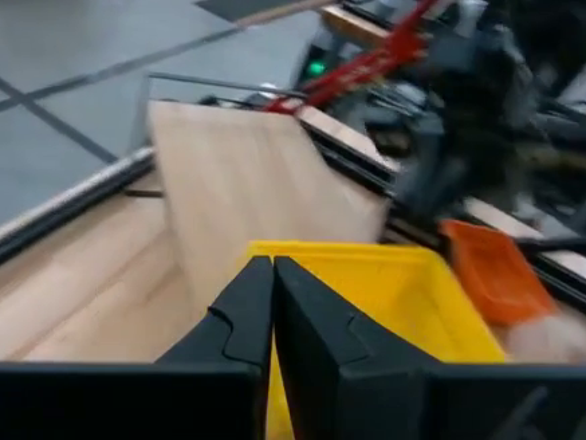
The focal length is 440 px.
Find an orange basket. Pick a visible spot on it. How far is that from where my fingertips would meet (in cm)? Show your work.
Where the fingertips would meet: at (279, 278), depth ≈ 11.0 cm
Orange basket: at (499, 281), depth ≈ 66.6 cm
Forward = object depth - fingertip depth = 66.6 - 11.0 = 55.6 cm
Right of the fingertips ≈ 39.3 cm
Down from the fingertips ≈ 10.3 cm
Distance = sqrt(forward^2 + right^2 + down^2) = sqrt(55.6^2 + 39.3^2 + 10.3^2) = 68.9 cm
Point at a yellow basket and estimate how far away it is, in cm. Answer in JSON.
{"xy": [394, 279], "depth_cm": 31.9}
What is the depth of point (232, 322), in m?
0.069
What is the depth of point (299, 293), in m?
0.081
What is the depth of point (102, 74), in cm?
247.8
